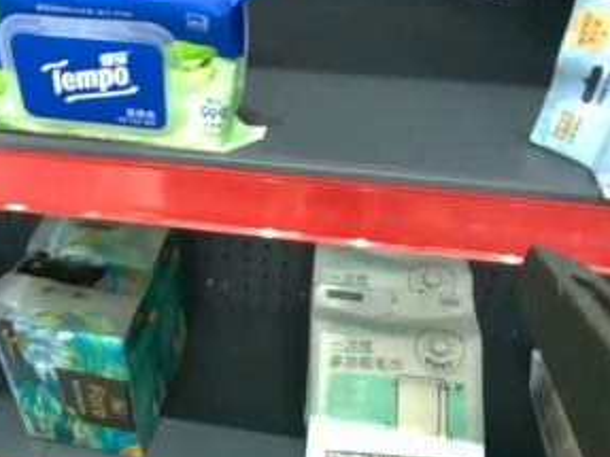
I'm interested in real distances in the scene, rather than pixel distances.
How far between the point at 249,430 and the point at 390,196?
401 millimetres

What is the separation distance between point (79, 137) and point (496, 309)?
0.566m

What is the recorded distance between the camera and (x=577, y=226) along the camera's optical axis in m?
0.437

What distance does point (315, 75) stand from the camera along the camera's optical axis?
1.798ft

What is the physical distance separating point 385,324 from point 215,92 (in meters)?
0.385

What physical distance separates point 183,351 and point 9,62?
0.467 metres

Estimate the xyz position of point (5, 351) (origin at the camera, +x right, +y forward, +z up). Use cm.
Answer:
(-27.2, 60.5, -11.2)

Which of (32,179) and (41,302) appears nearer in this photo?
(32,179)

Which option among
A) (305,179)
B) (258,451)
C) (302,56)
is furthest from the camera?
(258,451)

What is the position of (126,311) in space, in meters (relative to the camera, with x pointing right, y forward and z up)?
(-0.157, 0.605, -0.074)

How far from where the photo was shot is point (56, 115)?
0.435 metres

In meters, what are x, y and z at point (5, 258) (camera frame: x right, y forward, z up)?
(-0.352, 0.793, -0.034)

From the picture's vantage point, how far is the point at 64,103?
42.7 cm

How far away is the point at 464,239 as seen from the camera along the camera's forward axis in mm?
441

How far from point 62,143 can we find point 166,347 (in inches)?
13.44

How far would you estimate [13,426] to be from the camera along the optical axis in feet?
2.293

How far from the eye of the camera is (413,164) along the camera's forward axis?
17.58 inches

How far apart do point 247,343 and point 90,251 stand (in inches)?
9.96

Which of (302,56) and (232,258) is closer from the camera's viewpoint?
(302,56)

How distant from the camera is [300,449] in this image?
72.8 cm

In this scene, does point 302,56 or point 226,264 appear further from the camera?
point 226,264

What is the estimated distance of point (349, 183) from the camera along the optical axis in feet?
1.427

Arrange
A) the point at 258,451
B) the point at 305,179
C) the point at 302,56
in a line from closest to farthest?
the point at 305,179
the point at 302,56
the point at 258,451
